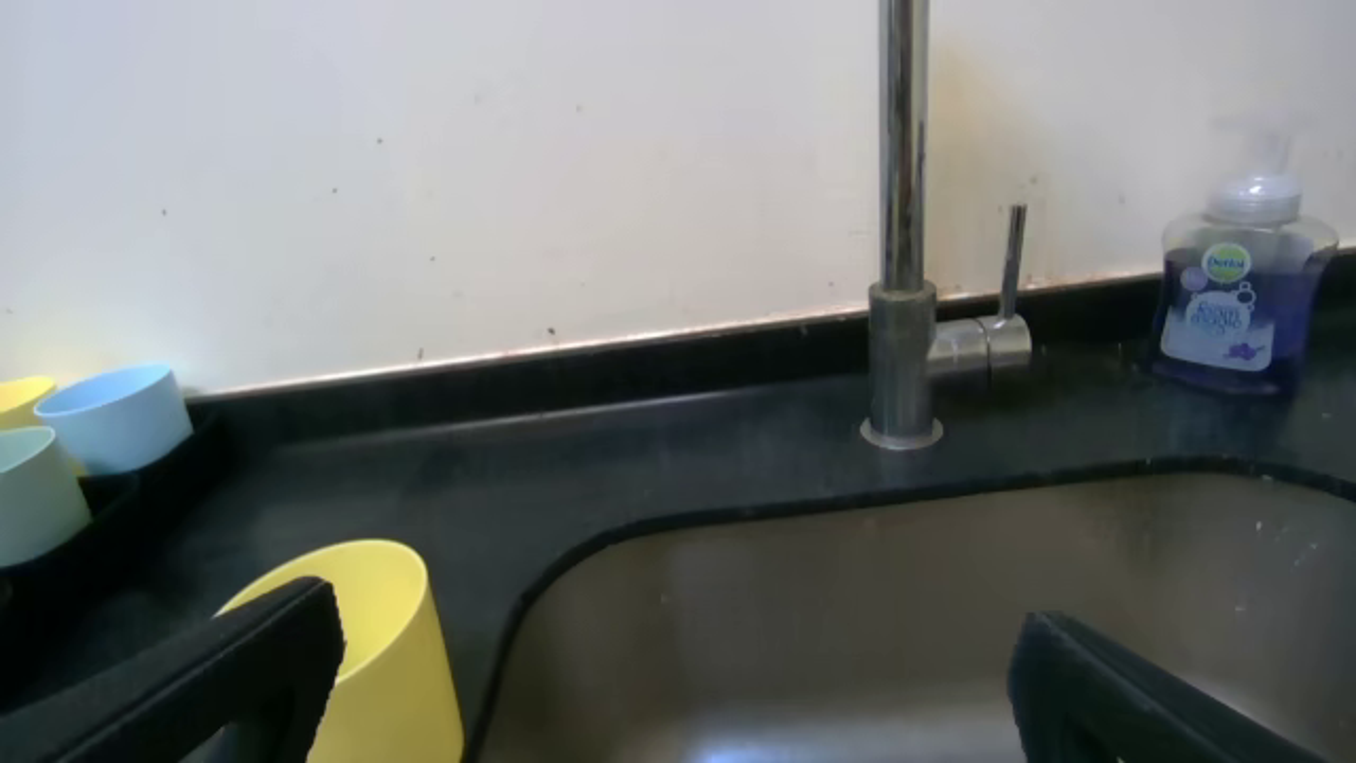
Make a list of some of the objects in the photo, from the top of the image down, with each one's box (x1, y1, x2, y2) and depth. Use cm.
metal faucet: [860, 0, 1032, 449]; 39.2 cm
light blue cup: [34, 365, 193, 475]; 45.3 cm
black tray: [0, 415, 233, 702]; 43.2 cm
metal sink: [479, 475, 1356, 763]; 42.4 cm
yellow cup: [220, 540, 464, 763]; 22.3 cm

